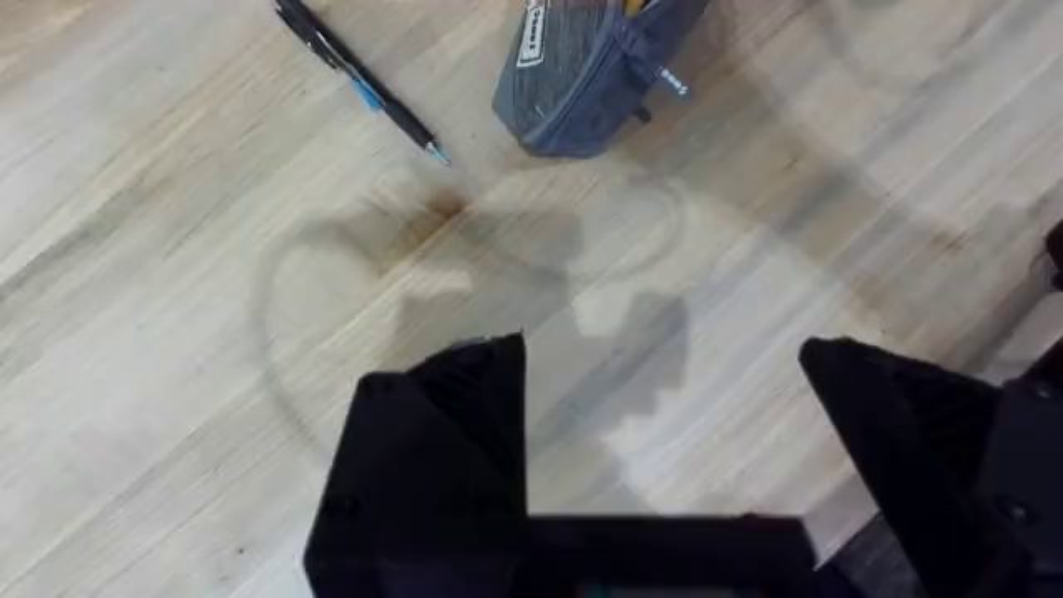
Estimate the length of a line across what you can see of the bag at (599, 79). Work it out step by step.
Actual size: about 10.9 cm
Opposite edges: (499, 79), (680, 79)
Apparent size = 680 - 499 = 181 px
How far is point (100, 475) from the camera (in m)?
0.366
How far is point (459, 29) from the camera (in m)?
0.386
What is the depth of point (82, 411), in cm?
36.3
